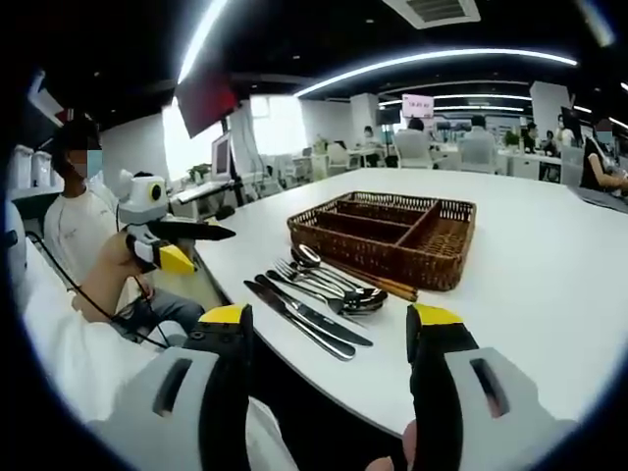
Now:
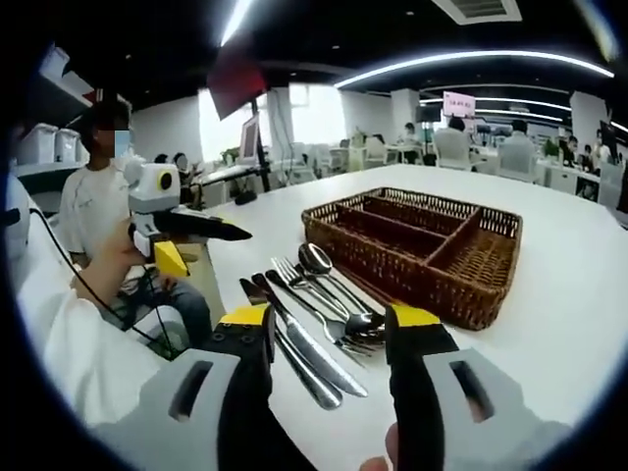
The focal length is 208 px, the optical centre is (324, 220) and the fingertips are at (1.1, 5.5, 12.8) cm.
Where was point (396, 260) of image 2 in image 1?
[374, 247]
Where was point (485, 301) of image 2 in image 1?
[446, 267]
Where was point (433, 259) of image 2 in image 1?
[401, 243]
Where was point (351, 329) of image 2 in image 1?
[349, 300]
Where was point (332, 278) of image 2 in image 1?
[324, 269]
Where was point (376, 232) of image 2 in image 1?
[351, 228]
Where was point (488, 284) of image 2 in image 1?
[449, 255]
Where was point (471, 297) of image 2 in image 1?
[435, 265]
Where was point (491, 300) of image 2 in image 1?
[451, 265]
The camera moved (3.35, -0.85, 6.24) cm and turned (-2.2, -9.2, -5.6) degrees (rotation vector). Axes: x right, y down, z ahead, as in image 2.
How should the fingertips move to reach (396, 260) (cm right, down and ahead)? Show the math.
In image 1: (374, 247)
Lens distortion: too large to triangulate
Depth by eye ≈ 21.8 cm
Right of the camera ≈ 8.0 cm
Down from the camera ≈ 4.4 cm
Offset = (right, down, depth) − fingertips = (8.0, 4.4, 21.8) − (1.1, 5.5, 12.8) = (6.9, -1.1, 9.0) cm
Between the fingers? no
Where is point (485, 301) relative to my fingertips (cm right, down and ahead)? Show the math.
In image 1: (446, 267)
Lens distortion: too large to triangulate
Depth by eye ≈ 13.7 cm
Right of the camera ≈ 14.7 cm
Down from the camera ≈ 7.4 cm
Offset = (right, down, depth) − fingertips = (14.7, 7.4, 13.7) − (1.1, 5.5, 12.8) = (13.6, 1.9, 0.9) cm
Between the fingers? no
